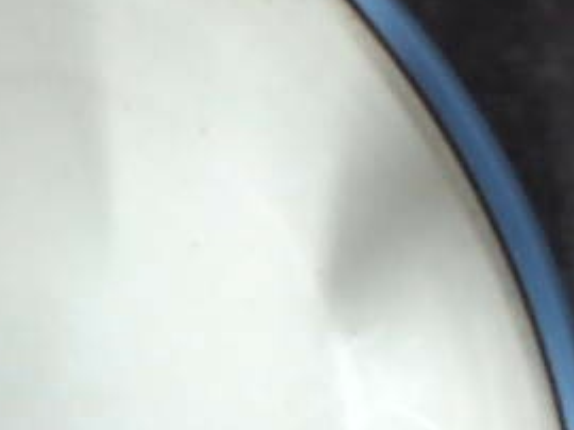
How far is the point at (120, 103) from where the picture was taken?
0.161 m
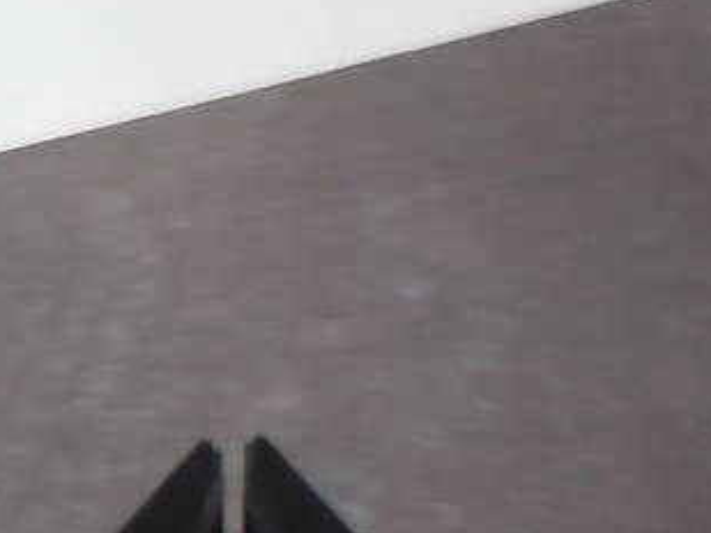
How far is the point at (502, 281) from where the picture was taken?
0.491 m
